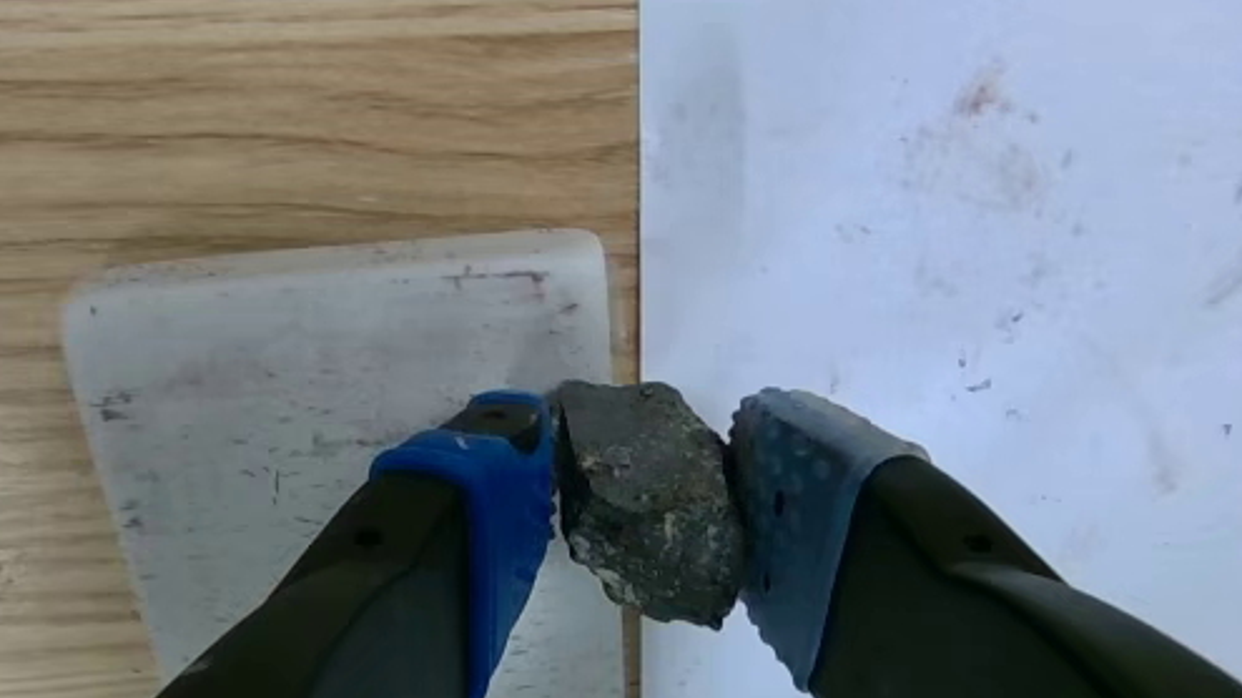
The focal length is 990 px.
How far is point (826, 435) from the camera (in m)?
0.115
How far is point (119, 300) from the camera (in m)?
0.107
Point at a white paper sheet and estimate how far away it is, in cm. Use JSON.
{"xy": [1014, 199], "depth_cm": 12.5}
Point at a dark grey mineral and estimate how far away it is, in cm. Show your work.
Location: (646, 500)
Opposite edges: (646, 385), (654, 618)
Span in pixels = sqrt((654 - 646)^2 + (618 - 385)^2) = 233 px
Actual span: about 3.0 cm
Depth = focal length * actual span / span in pixels = 990 * 3.0 / 233 = 12.7 cm
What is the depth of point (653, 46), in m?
0.113
